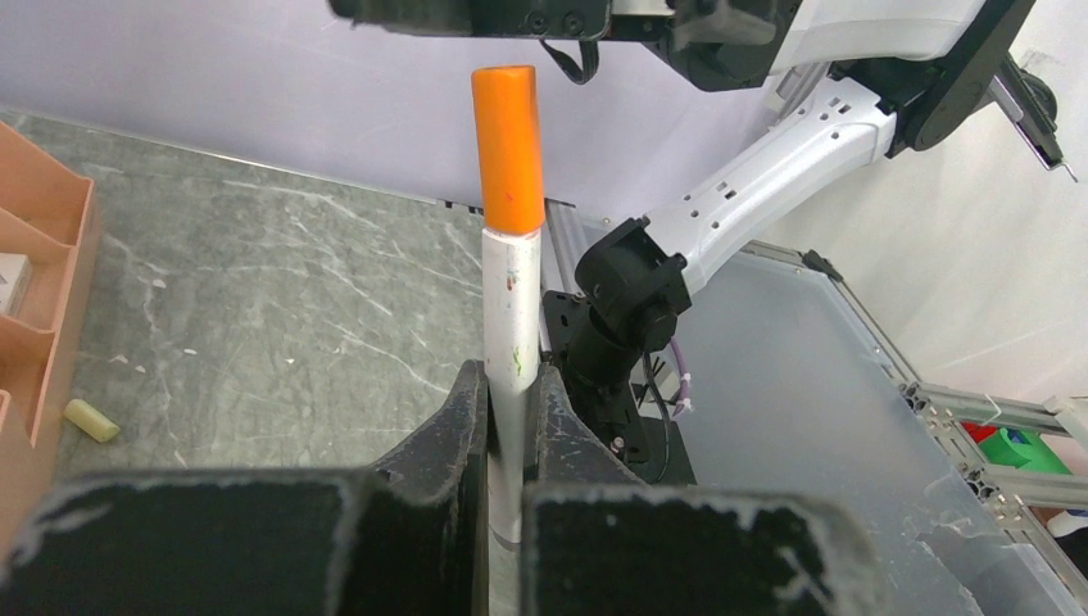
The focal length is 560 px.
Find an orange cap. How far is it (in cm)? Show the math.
Pixel: (504, 84)
Endpoints: (502, 66), (514, 234)
Span in pixels = sqrt((514 - 502)^2 + (234 - 66)^2) = 168 px
Real span ≈ 3.0 cm
Distance from the camera = focal length * real span / span in pixels = 560 * 3.0 / 168 = 10.0 cm
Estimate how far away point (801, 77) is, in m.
0.61
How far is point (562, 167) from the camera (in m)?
0.71
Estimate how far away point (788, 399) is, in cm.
61.1
